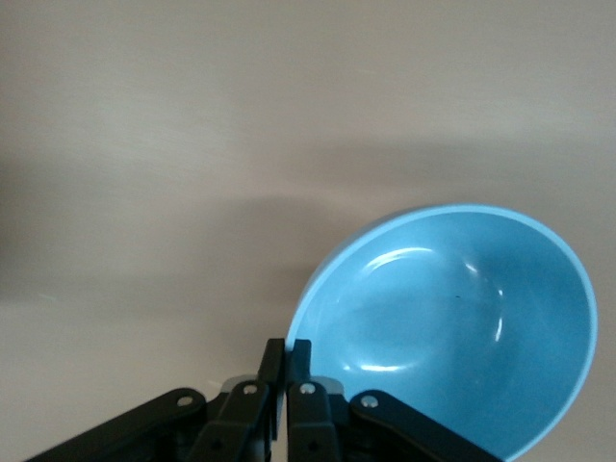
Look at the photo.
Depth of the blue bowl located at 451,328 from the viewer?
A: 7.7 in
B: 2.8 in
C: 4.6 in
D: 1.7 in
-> A
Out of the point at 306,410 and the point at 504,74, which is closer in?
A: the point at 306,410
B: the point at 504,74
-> A
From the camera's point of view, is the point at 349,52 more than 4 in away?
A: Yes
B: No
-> A
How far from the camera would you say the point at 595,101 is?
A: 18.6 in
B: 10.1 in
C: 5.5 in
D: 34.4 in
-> B
